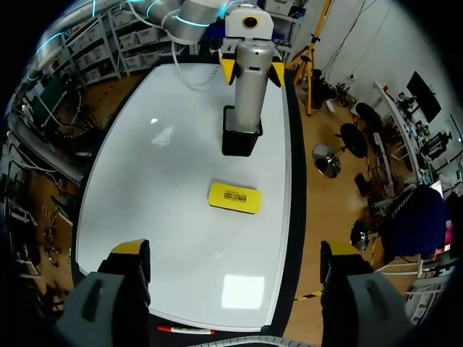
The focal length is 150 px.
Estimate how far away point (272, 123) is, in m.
0.429
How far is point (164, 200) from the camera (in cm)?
32.2
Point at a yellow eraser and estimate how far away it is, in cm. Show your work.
Pixel: (227, 196)
Opposite edges: (209, 193), (260, 203)
Span in the image = √((260 - 209)² + (203 - 193)²) = 52 px
Actual span ≈ 10.9 cm
Distance = focal length × actual span / span in the image = 150 × 10.9 / 52 = 31.4 cm
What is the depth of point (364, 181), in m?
1.313
